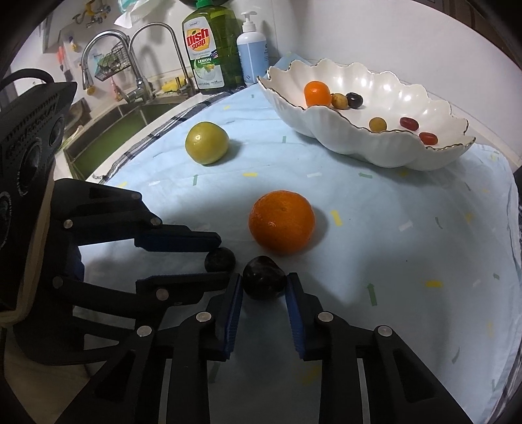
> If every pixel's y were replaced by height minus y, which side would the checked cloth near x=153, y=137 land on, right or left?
left
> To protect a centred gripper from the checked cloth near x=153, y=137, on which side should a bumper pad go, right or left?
left
